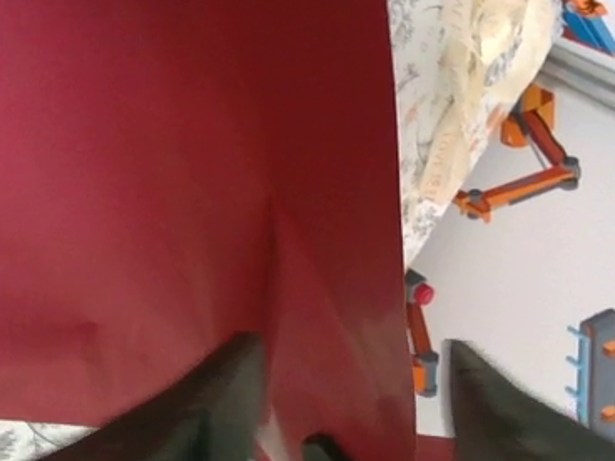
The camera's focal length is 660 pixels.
From the wrist camera, does the ribbon seen at x=497, y=7 show up left or right of the gripper? -> right
What's the z-distance of the ribbon seen at x=497, y=7 from the camera? Spell it out. -> nineteen inches
